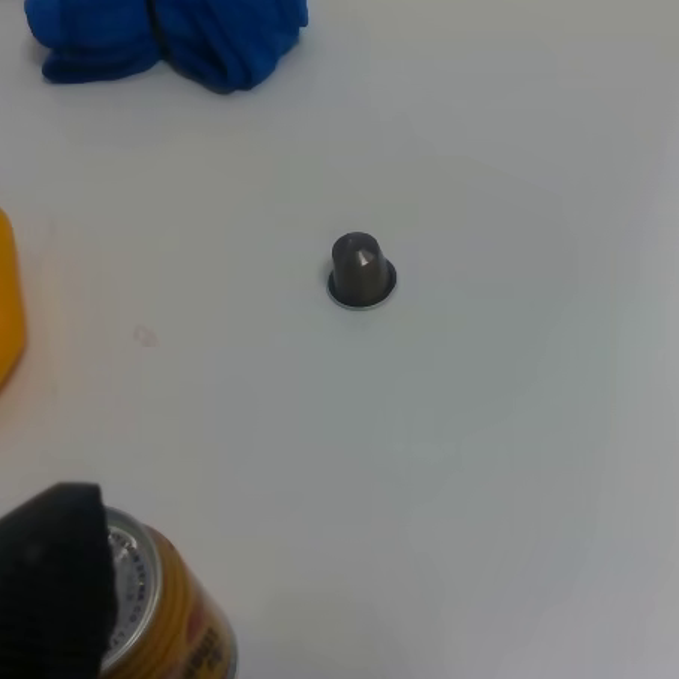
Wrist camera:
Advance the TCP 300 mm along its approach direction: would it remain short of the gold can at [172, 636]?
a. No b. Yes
a
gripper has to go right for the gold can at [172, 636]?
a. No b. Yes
a
